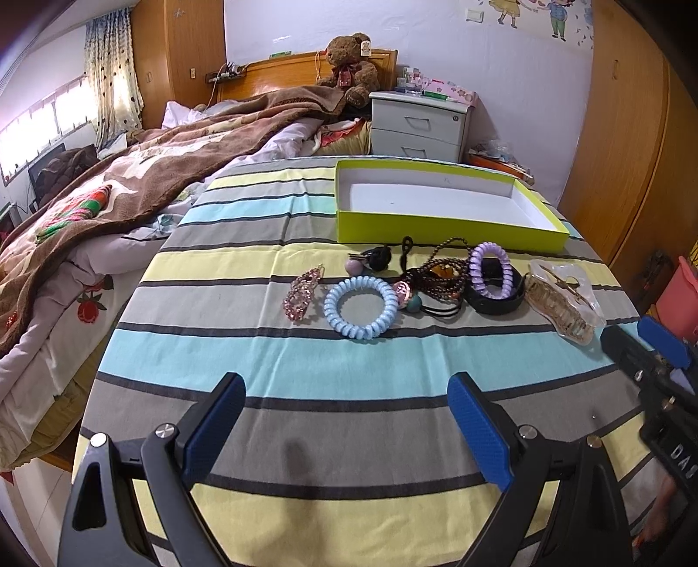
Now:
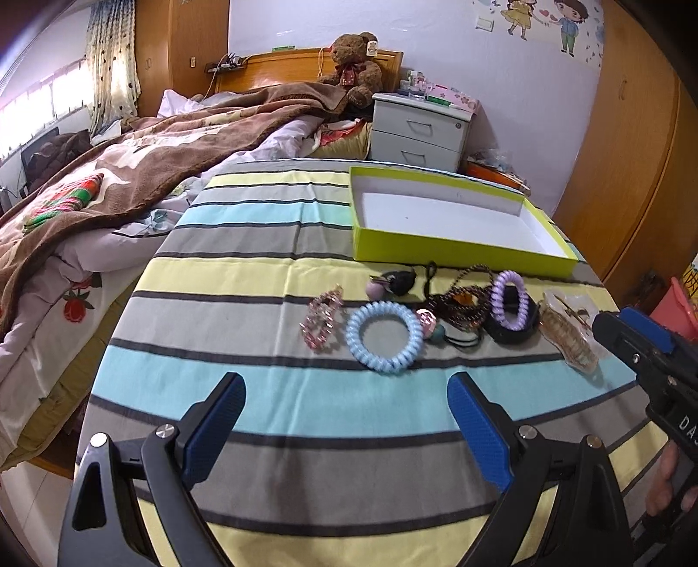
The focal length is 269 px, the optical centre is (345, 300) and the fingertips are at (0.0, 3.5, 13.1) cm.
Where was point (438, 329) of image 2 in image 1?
[414, 300]
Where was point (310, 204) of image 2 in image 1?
[300, 197]
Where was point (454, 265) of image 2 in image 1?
[436, 243]
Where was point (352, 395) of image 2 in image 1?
[327, 360]
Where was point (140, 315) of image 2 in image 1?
[144, 301]
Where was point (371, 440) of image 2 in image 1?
[343, 403]
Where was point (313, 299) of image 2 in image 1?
[296, 278]
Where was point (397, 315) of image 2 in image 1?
[373, 287]
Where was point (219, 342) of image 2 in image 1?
[211, 318]
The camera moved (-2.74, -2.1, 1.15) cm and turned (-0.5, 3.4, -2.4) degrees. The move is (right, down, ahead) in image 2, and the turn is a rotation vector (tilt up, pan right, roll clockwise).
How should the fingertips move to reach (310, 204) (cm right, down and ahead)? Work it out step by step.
In image 1: (300, 197)
Lens distortion: small
With the camera's turn undone = (300, 197) rotated by (0.5, -3.4, 2.4) degrees = (288, 191)
Parallax in x = 288 - 310 = -22 px
Pixels from centre = 288 - 345 = -57 px
Depth = (focal length · move right - pixels from centre · move ahead) / parallax = (269 · (-2.74) - (-57) · 1.15) / (-22) = (-737.06 - (-65.55)) / (-22) = -671.51 / (-22) = 30.5 cm
Right of the camera ≈ -4.2 cm
Down from the camera ≈ -11.4 cm
Offset = (right, down, depth) - fingertips = (-4.2, -11.4, 30.5) - (0.0, 3.5, 13.1) = (-4.2, -14.9, 17.4) cm
If I closed now, would that point be between the fingertips? no
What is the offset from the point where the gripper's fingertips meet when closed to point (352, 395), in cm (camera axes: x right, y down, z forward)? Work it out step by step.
In image 1: (327, 360)
Lens distortion: small
With the camera's turn undone = (327, 360) rotated by (0.5, -3.4, 2.4) degrees = (308, 357)
Parallax in x = 308 - 352 = -44 px
Pixels from centre = 308 - 345 = -37 px
Depth = (focal length · move right - pixels from centre · move ahead) / parallax = (269 · (-2.74) - (-37) · 1.15) / (-44) = (-737.06 - (-42.55)) / (-44) = -694.51 / (-44) = 15.8 cm
Right of the camera ≈ 0.5 cm
Down from the camera ≈ 5.9 cm
Offset = (right, down, depth) - fingertips = (0.5, 5.9, 15.8) - (0.0, 3.5, 13.1) = (0.5, 2.4, 2.7) cm
If I closed now, would that point be between the fingertips? no
